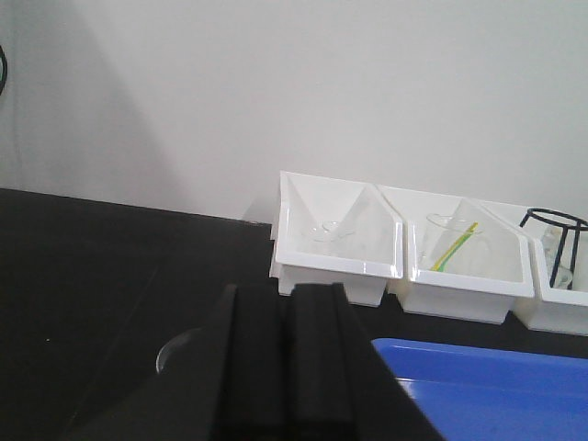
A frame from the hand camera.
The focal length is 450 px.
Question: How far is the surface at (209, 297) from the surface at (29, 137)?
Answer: Close to 46.8 centimeters.

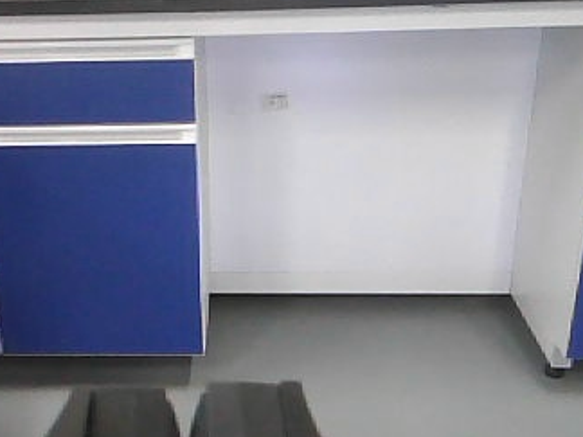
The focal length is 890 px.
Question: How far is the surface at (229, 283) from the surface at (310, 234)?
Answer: Close to 21.5 centimeters.

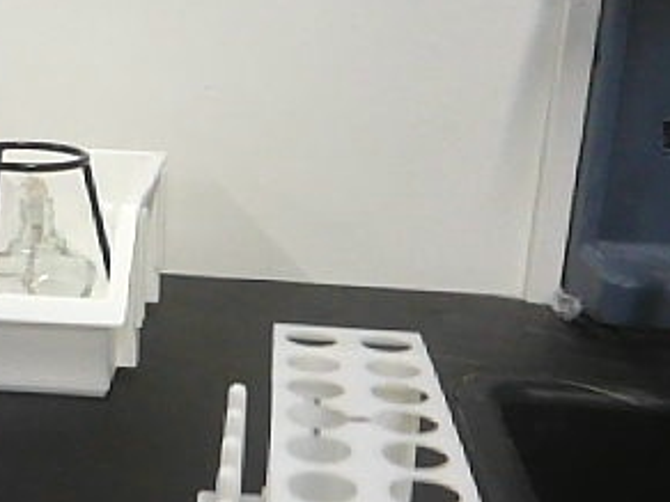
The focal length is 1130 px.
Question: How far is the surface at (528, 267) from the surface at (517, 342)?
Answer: Close to 12.0 centimeters.

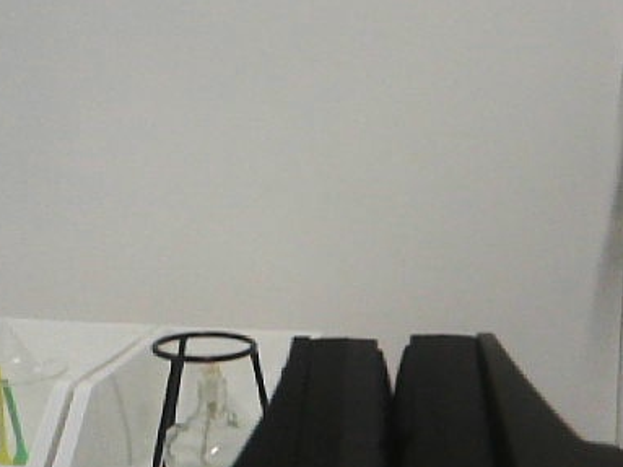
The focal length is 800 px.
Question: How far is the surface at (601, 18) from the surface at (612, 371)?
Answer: Close to 34.6 centimeters.

